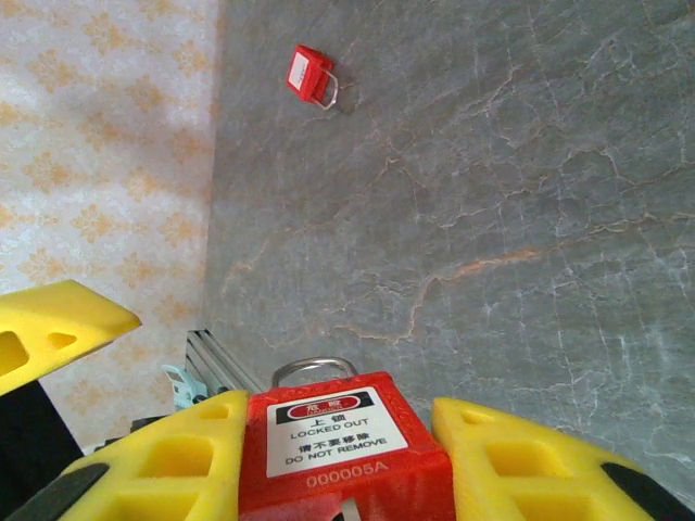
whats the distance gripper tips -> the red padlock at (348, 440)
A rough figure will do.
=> About 12 mm from the red padlock at (348, 440).
